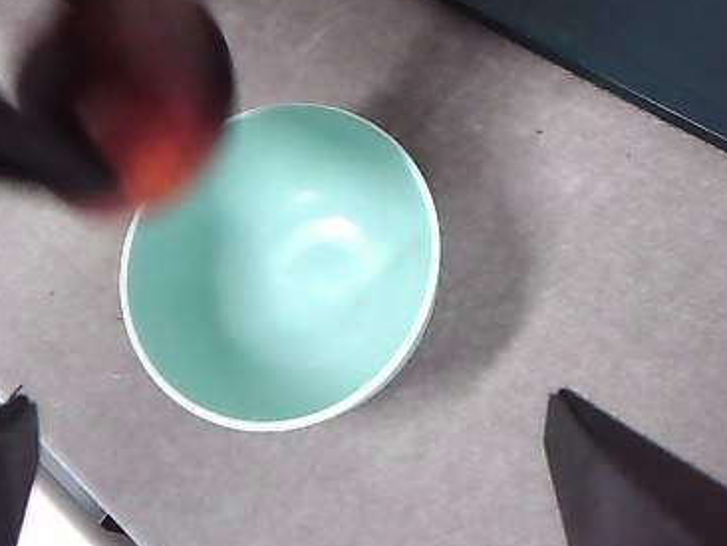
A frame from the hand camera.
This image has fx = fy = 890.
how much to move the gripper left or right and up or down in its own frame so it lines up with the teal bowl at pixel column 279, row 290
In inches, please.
left: 0.2 in / down: 3.6 in

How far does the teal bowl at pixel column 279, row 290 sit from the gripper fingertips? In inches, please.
roughly 9.6 in

